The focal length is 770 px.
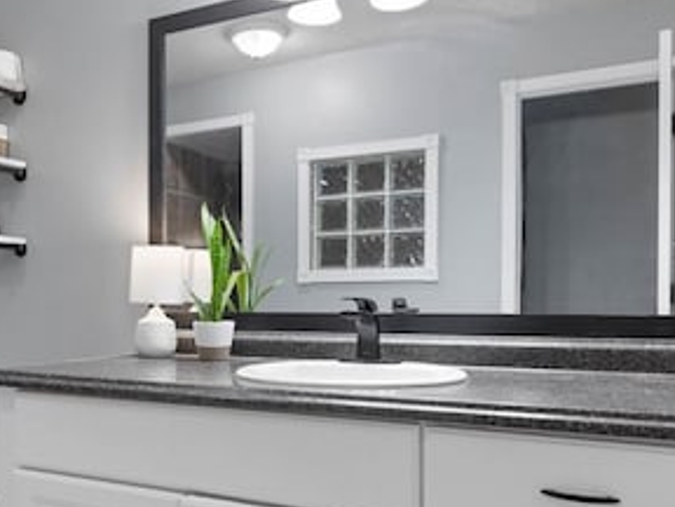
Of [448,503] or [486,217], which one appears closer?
[448,503]

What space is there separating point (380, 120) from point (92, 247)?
983 millimetres

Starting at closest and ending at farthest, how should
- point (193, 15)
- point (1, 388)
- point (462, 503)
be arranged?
point (462, 503)
point (1, 388)
point (193, 15)

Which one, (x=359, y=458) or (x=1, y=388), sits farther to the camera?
(x=1, y=388)

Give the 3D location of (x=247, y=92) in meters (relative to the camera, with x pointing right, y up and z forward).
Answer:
(-0.25, 0.44, 2.13)

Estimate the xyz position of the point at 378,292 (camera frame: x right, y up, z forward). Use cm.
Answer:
(9, -10, 196)

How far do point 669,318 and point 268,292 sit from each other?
3.06 feet

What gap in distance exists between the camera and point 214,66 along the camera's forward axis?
7.12 feet

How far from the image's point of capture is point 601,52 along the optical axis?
1.81 meters

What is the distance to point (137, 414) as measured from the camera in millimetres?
1461

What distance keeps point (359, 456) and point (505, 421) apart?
9.7 inches

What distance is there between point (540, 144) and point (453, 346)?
1.61 ft

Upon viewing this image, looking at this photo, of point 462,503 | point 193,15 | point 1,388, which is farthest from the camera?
point 193,15

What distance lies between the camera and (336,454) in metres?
1.30

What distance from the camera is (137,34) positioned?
2.30 m

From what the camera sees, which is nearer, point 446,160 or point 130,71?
point 446,160

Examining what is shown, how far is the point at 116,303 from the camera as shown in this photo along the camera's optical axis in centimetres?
229

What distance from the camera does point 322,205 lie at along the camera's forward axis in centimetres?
202

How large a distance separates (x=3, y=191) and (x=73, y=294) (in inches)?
18.3

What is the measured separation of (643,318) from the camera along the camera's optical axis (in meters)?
1.75

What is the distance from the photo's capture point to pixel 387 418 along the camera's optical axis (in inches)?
49.8

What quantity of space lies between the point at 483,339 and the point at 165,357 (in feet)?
2.65

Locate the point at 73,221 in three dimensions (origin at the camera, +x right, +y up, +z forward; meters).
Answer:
(-0.84, 0.10, 2.36)
